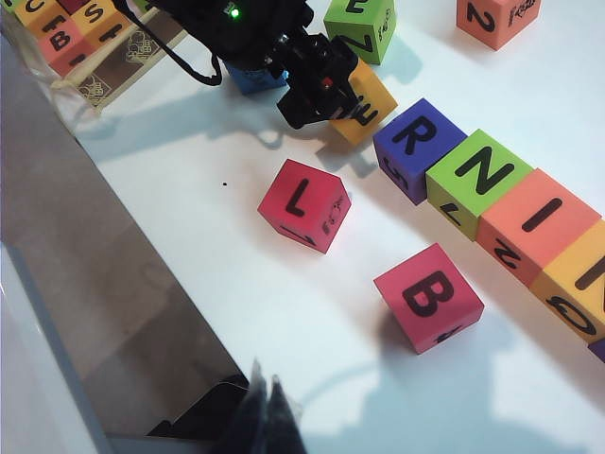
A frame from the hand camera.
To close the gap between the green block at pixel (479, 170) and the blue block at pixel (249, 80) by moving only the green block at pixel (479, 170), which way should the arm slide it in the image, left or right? left
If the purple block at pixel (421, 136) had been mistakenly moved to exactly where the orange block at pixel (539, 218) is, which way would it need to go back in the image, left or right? left
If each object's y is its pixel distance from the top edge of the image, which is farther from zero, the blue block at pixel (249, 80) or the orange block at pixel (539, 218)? the orange block
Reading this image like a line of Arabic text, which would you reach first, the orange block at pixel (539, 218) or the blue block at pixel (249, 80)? the orange block
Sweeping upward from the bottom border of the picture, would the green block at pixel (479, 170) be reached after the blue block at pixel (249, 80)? no
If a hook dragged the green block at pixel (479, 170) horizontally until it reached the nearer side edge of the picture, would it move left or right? right
